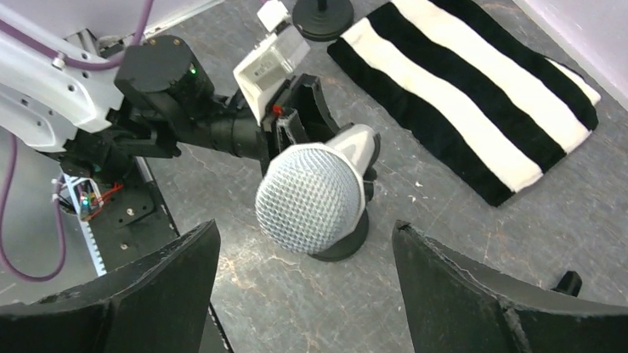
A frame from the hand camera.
| the silver-grey microphone grasp width | 1.9 inches |
| the silver-grey microphone depth (from camera) | 6.0 inches |
| the black stand at (325, 8) distance from viewpoint | 25.5 inches |
